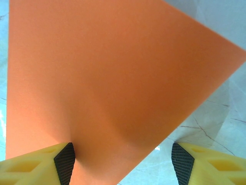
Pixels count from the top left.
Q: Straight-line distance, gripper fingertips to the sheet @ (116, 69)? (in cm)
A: My estimate: 5.2 cm.
